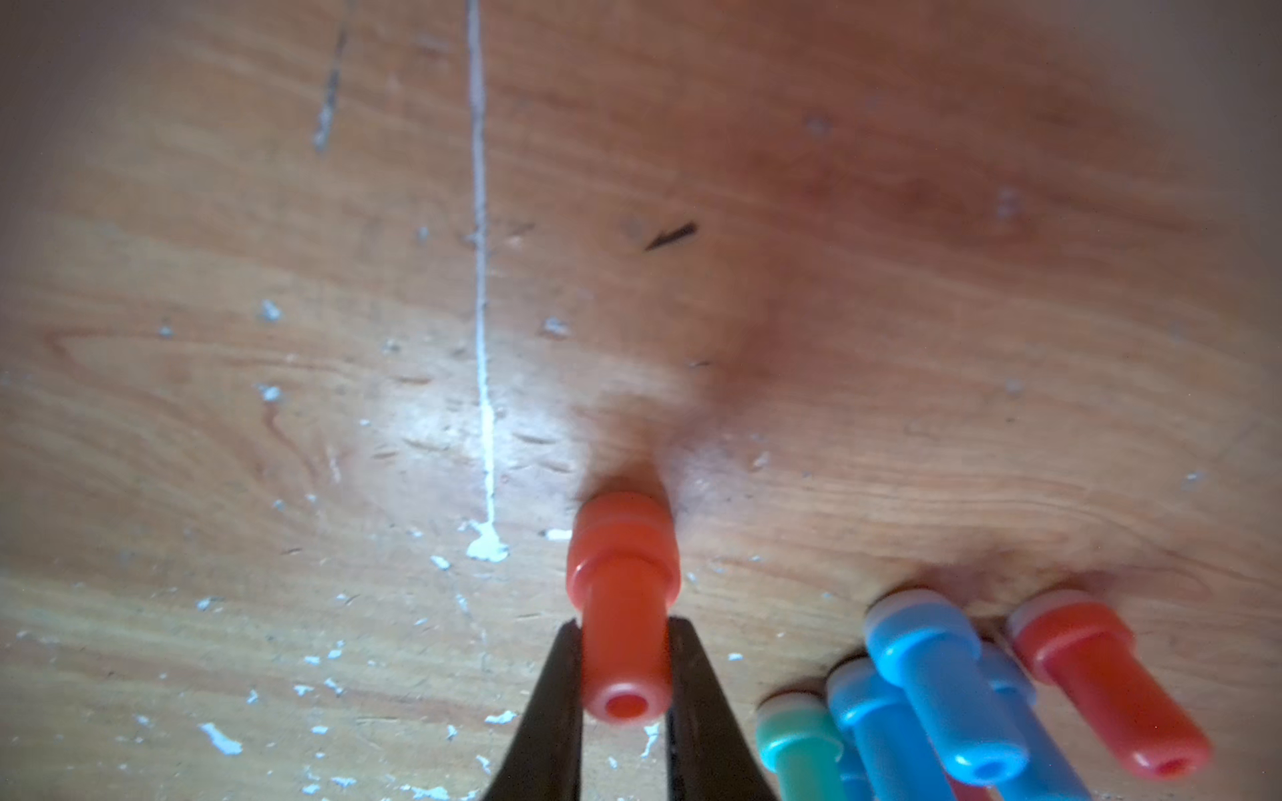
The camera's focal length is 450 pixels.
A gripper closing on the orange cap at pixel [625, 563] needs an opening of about 19 mm.
